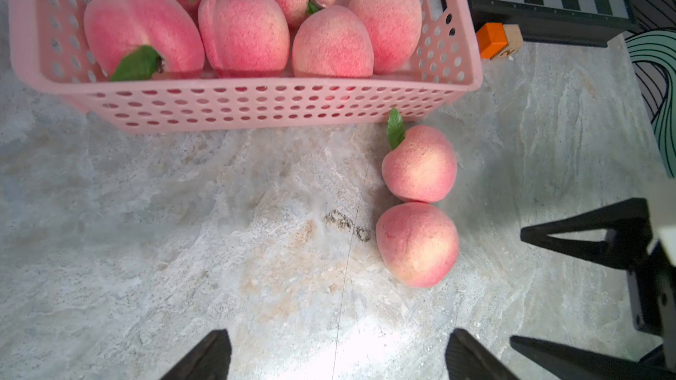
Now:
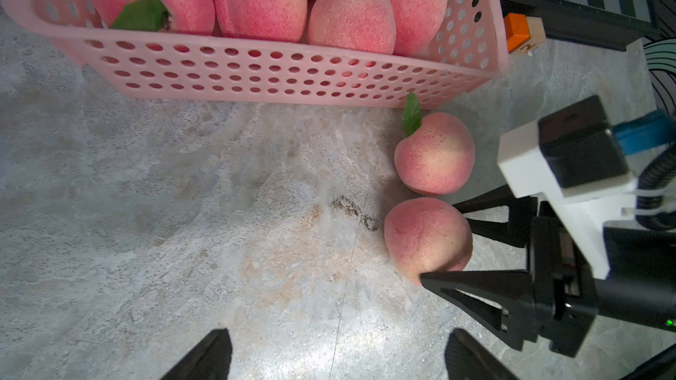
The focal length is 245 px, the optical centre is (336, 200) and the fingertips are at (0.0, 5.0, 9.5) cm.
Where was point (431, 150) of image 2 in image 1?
[414, 163]
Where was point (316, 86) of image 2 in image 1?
[302, 110]
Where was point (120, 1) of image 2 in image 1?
[118, 54]
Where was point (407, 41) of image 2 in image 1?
[386, 60]
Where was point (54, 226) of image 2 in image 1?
[66, 259]
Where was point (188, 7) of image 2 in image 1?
[178, 52]
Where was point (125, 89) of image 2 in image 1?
[125, 128]
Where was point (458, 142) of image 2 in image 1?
[438, 153]
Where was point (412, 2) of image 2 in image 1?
[388, 26]
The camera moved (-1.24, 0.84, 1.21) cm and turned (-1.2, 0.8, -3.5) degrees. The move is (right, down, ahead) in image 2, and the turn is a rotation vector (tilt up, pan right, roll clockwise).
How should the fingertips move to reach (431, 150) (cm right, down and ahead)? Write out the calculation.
In image 1: (414, 163)
Lens distortion: small
Corrected for the turn = (414, 163) rotated by (1.2, -0.8, 3.5) degrees = (413, 163)
Parallax in x = 413 - 431 = -18 px
Pixels from centre = 413 - 336 = 77 px
Depth = (focal length * move right - pixels from centre * move ahead) / parallax = (245 * (-1.24) - 77 * 1.21) / (-18) = (-303.8 - 93.17) / (-18) = -396.97 / (-18) = 22.1 cm
Right of the camera: about 8.6 cm
Down from the camera: about -4.2 cm
From the fingertips = (right, down, depth) - fingertips = (8.6, -4.2, 22.1) - (0.0, 5.0, 9.5) = (8.6, -9.2, 12.6) cm
Between the fingers? no
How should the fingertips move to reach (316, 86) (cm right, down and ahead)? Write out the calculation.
In image 1: (302, 110)
Lens distortion: small
Corrected for the turn = (302, 110) rotated by (1.2, -0.8, 3.5) degrees = (304, 102)
Parallax in y = 102 - 86 = 16 px
Pixels from centre = 102 - 200 = -98 px
Depth = (focal length * move down - pixels from centre * move ahead) / parallax = (245 * 0.84 - (-98) * 1.21) / 16 = (205.8 - (-118.58)) / 16 = 324.38 / 16 = 20.3 cm
Right of the camera: about -1.6 cm
Down from the camera: about -8.9 cm
From the fingertips = (right, down, depth) - fingertips = (-1.6, -8.9, 20.3) - (0.0, 5.0, 9.5) = (-1.6, -13.9, 10.8) cm
Between the fingers? no
